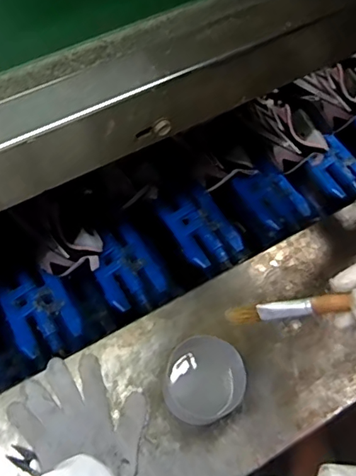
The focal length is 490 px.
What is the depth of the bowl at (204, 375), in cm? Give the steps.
Edges: (204, 335), (204, 425)
Real span ~ 11.5 cm
Span in the image = 425 - 335 = 90 px
Distance from the camera = focal length * real span / span in the image = 490 * 11.5 / 90 = 62.6 cm
